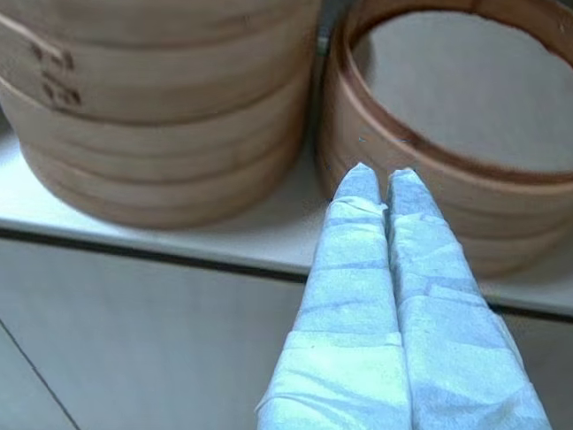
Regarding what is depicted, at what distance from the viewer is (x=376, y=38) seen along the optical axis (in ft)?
1.728

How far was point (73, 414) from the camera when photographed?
3.317ft

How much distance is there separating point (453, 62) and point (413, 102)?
2.73 inches

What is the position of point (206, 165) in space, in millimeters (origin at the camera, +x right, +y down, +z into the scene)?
(-61, -38, 453)

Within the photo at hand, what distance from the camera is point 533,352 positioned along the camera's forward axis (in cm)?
57.2

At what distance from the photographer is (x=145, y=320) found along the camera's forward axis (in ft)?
2.096

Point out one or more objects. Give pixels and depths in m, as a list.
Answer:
- open steamer (472, 179): 0.402 m

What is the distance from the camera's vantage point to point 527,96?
50.5 cm

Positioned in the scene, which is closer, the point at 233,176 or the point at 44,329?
the point at 233,176

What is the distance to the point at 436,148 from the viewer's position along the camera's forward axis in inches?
15.80

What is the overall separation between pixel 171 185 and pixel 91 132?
0.248ft

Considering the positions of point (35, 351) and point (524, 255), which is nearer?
point (524, 255)

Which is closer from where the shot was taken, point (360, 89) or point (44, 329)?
point (360, 89)

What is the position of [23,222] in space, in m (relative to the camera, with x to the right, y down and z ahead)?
(-0.224, 0.006, 0.510)

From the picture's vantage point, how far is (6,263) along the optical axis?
22.32 inches

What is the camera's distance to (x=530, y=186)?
0.403 meters

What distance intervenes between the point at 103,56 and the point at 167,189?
135 mm

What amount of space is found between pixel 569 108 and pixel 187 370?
0.546 m
